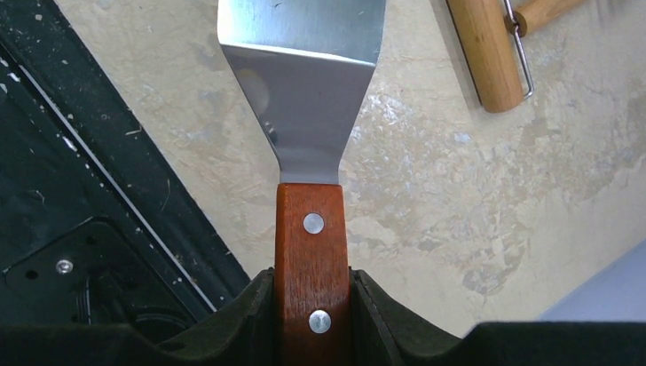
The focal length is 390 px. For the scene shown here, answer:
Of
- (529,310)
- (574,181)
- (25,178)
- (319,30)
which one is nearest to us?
(319,30)

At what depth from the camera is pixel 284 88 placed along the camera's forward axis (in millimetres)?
152

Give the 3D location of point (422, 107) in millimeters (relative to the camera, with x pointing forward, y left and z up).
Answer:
(301, -77, 58)

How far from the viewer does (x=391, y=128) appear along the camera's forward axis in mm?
298

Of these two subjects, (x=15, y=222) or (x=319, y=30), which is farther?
(x=15, y=222)

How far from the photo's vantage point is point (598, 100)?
359 millimetres

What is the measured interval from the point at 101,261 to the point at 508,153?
1.099 ft

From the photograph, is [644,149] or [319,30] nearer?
[319,30]

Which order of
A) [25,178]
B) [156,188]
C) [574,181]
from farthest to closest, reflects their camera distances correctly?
[574,181] → [156,188] → [25,178]

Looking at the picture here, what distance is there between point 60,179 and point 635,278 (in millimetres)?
605

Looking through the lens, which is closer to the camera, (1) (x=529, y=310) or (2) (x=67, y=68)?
(2) (x=67, y=68)

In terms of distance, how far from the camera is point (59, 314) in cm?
25.1

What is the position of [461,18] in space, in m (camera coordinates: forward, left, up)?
(0.271, -0.096, 0.114)

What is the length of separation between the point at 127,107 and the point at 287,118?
0.143 metres

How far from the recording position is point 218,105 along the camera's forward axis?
0.252 metres

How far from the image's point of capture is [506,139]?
0.337 metres

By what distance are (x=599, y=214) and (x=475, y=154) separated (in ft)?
0.628

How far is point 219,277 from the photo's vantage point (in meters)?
0.306

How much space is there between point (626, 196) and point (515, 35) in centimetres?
25.4

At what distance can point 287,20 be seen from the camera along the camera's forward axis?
158 millimetres

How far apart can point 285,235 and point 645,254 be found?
1.799 feet

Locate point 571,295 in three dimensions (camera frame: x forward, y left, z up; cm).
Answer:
(44.0, -28.7, -13.0)

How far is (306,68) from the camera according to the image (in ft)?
0.517
